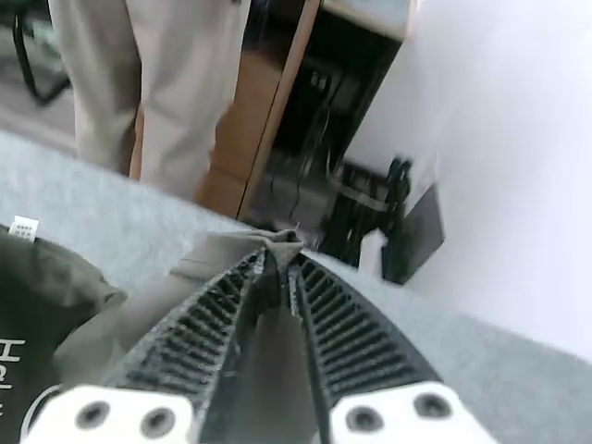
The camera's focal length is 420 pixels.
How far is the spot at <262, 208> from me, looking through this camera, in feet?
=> around 5.6 ft
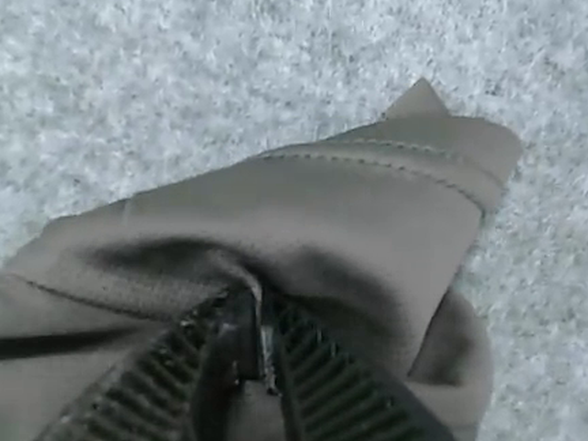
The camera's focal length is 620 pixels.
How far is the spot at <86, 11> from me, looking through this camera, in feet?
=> around 0.4 ft
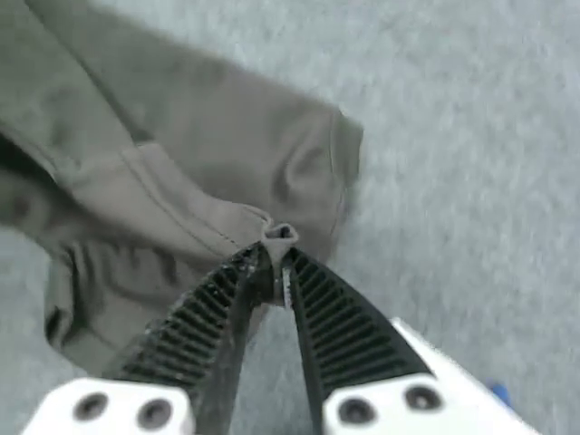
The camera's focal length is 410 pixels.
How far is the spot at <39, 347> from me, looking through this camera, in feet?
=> around 0.7 ft
